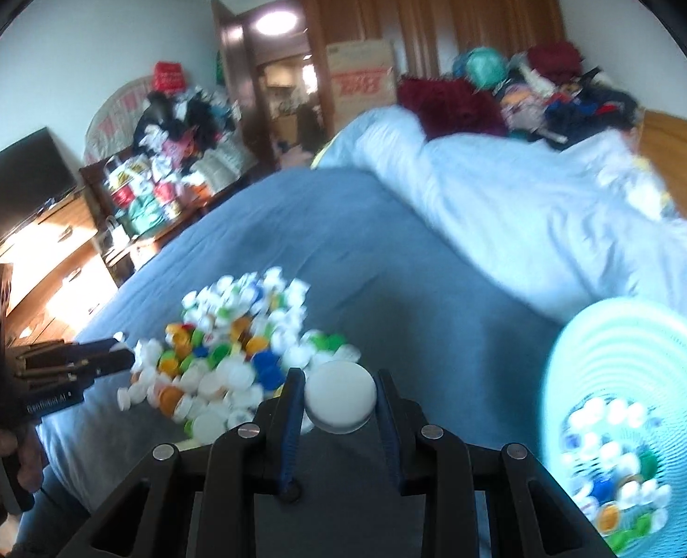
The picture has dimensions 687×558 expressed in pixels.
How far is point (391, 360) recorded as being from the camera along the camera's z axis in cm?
36.4

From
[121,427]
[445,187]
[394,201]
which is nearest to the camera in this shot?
[121,427]

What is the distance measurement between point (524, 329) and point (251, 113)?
8.731 feet

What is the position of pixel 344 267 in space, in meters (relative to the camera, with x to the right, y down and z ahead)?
(0.002, -0.023, 0.562)

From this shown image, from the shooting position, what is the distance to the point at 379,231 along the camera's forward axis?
2.227 feet

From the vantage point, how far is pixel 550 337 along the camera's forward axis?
0.361 m

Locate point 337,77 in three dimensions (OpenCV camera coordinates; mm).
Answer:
(-27, -1229, 1425)

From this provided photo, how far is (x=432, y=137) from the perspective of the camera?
1216 mm

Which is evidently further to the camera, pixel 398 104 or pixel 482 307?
pixel 398 104

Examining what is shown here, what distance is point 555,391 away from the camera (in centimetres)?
18.0

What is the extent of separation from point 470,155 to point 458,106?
2.111 feet

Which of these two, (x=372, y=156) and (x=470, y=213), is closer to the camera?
(x=470, y=213)

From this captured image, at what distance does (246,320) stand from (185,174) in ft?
4.925

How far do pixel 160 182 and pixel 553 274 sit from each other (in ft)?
5.841

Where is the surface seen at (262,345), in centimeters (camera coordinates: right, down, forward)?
(-10.7, 8.7, 36.2)

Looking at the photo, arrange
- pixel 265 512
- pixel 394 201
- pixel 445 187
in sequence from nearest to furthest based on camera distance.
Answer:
1. pixel 265 512
2. pixel 445 187
3. pixel 394 201

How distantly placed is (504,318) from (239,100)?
2.379m

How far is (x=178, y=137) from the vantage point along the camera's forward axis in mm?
1424

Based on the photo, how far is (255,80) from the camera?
2.291 meters

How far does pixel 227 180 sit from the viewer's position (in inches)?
65.64

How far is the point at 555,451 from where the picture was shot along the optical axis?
0.460 ft

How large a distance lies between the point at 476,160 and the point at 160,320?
1.026 m
